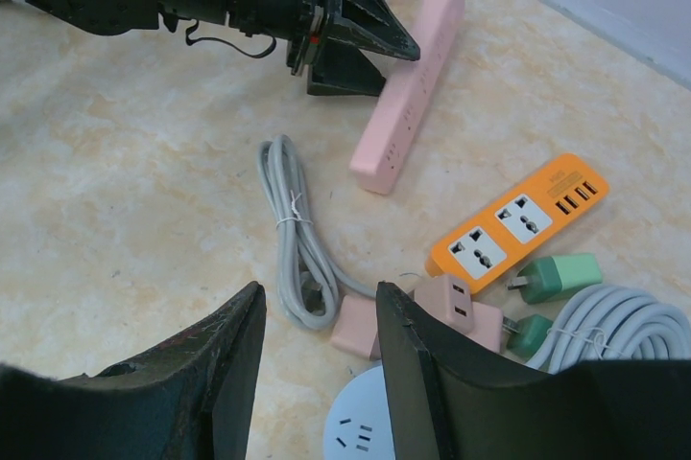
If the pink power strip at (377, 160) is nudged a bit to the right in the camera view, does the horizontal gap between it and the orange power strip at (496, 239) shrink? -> Yes.
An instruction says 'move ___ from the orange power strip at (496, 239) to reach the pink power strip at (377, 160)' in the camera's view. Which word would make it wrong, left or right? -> Right.
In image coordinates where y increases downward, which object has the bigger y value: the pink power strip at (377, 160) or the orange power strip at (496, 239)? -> The orange power strip.
